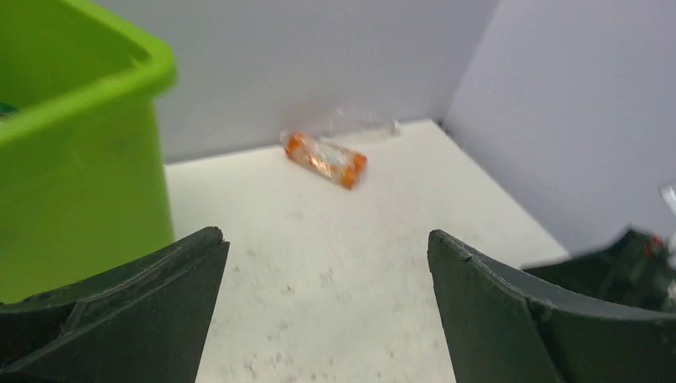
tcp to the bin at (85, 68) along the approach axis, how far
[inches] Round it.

Approx. 9 inches.

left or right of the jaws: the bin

Left, as far as I can tell.

